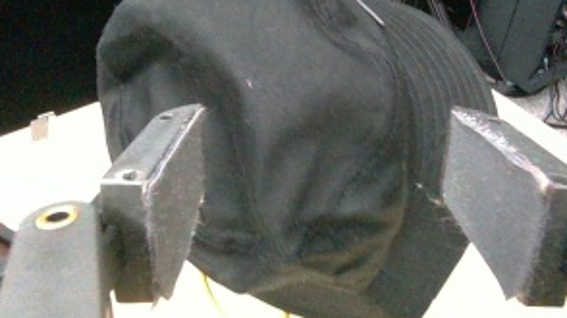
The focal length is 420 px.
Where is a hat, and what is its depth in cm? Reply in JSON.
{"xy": [290, 110], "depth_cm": 17.9}
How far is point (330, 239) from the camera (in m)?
0.193
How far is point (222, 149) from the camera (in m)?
0.203
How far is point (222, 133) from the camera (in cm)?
20.1
